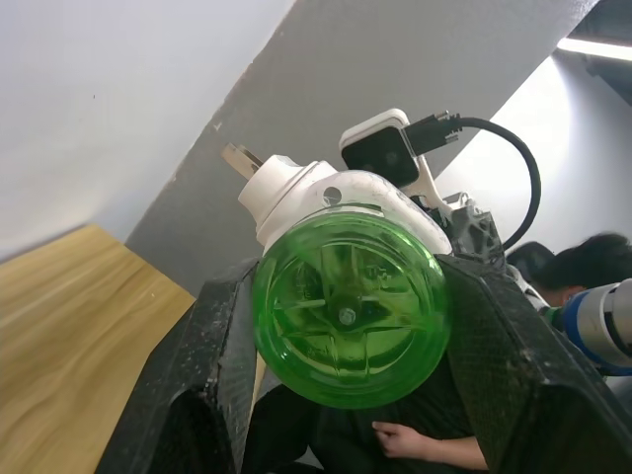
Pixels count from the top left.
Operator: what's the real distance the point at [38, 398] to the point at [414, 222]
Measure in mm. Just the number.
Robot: 327
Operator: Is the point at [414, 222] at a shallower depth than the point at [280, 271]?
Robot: no
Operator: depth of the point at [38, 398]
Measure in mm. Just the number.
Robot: 304
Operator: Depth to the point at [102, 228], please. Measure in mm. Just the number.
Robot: 582
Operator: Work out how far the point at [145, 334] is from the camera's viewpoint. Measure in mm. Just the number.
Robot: 434
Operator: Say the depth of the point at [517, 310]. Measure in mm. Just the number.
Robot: 69
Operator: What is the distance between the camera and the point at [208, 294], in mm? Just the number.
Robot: 80
